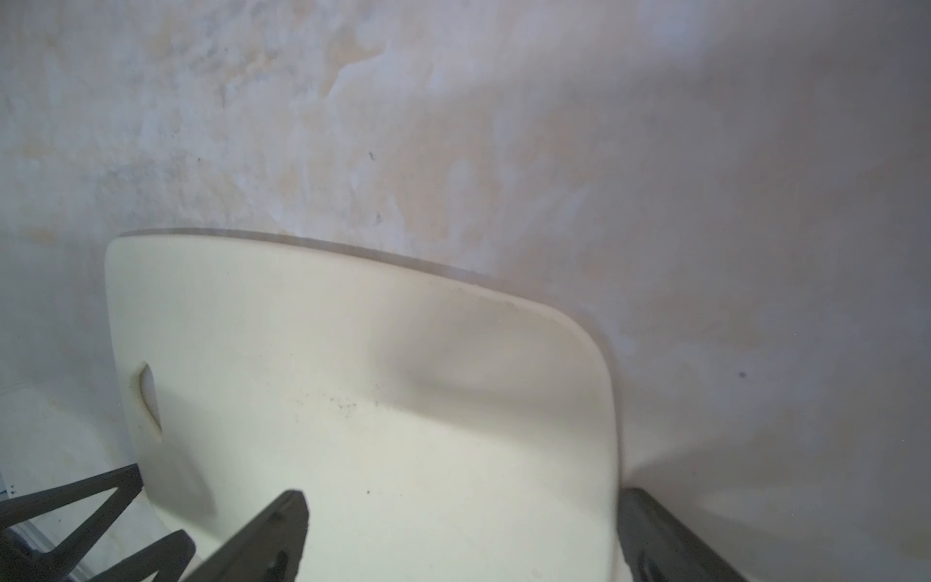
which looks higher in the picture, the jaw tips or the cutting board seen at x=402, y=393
The cutting board seen at x=402, y=393 is higher in the picture.
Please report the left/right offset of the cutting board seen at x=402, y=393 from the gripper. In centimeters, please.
Estimate: 2.1 centimeters left.
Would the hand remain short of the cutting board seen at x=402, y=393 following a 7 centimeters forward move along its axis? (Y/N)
N
